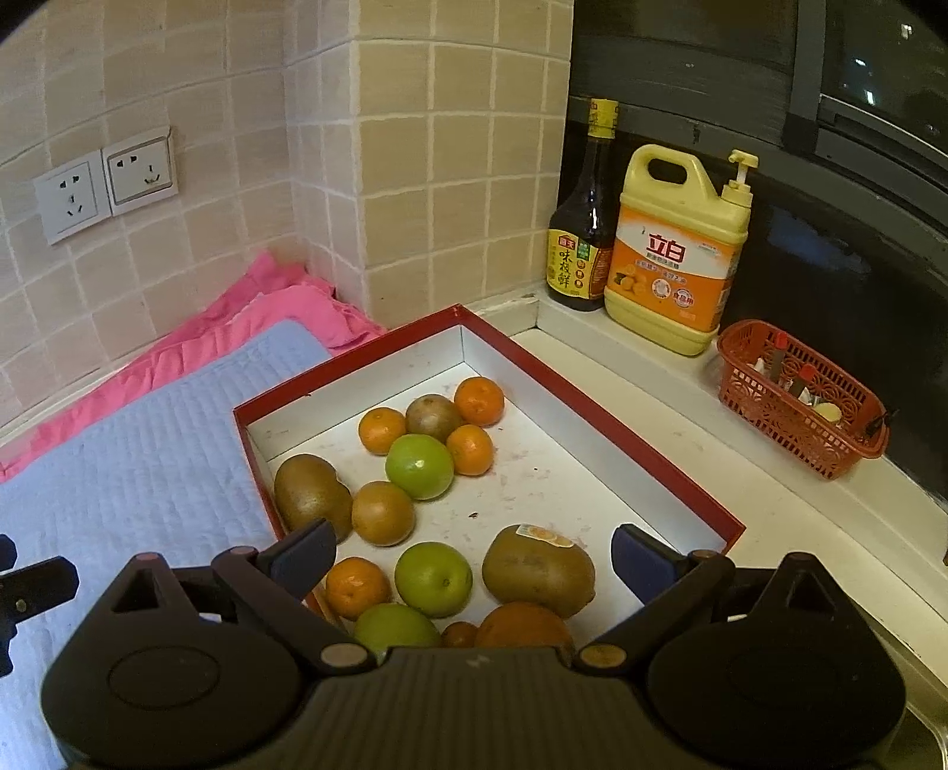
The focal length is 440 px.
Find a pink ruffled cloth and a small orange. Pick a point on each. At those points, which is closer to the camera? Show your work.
Pink ruffled cloth: at (271, 292), depth ≈ 47.8 cm
Small orange: at (468, 445), depth ≈ 31.8 cm
Compare the depths: 31.8 < 47.8
Answer: small orange
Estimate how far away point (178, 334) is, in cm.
44.7
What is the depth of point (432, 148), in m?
0.364
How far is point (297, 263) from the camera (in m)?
0.522
